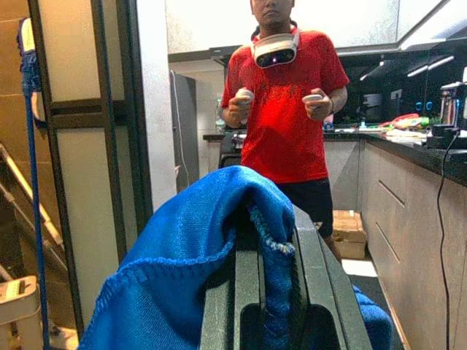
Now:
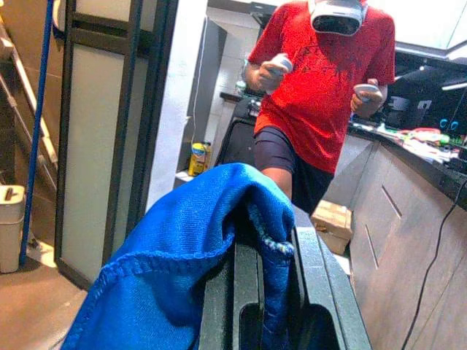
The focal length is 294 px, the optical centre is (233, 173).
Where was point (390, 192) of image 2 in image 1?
[388, 185]
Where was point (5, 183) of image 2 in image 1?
[16, 277]
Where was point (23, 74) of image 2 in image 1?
[15, 169]
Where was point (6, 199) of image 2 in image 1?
[20, 292]
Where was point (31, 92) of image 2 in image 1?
[25, 183]
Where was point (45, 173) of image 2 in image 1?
[53, 257]
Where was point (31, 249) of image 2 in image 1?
[54, 338]
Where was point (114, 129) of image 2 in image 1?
[110, 196]
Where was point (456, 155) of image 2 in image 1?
[430, 134]
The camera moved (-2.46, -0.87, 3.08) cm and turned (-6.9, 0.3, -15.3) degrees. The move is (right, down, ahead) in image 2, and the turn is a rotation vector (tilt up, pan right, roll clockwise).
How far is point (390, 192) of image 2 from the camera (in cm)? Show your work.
In image 1: (388, 185)
Lens distortion: small
Without the rotation = (388, 185) rotated by (6.9, -0.3, 15.3) degrees = (381, 190)
Parallax in x = 381 - 390 = -9 px, too small to triangulate
Depth ≈ 134.2 cm
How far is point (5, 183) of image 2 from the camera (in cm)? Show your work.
In image 1: (16, 277)
Lens distortion: small
Without the rotation = (16, 277) rotated by (6.9, -0.3, 15.3) degrees = (4, 180)
Parallax in y = 180 - 183 = -3 px, too small to triangulate
Depth ≈ 129.3 cm
